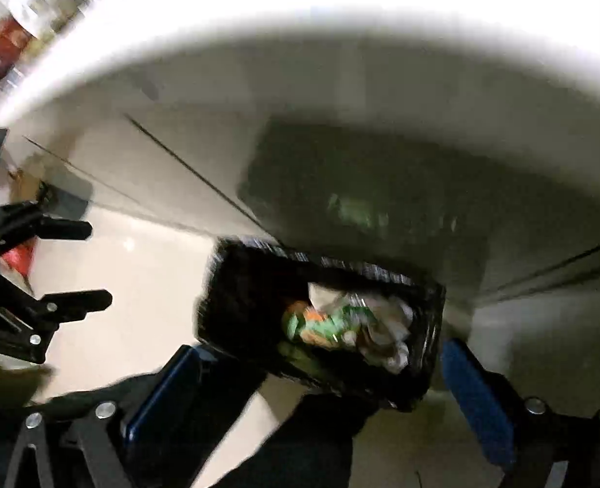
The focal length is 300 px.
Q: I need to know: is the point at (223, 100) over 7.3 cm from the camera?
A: yes
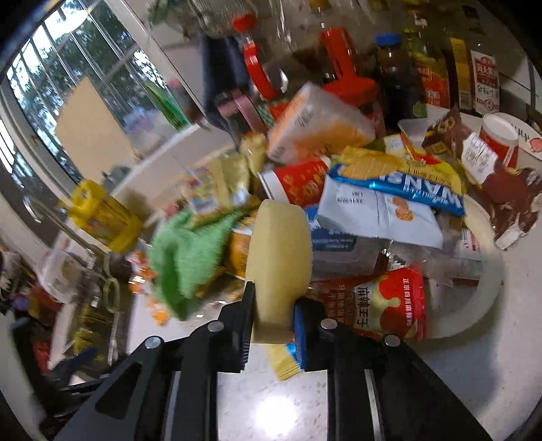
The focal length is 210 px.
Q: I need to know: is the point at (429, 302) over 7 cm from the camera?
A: yes
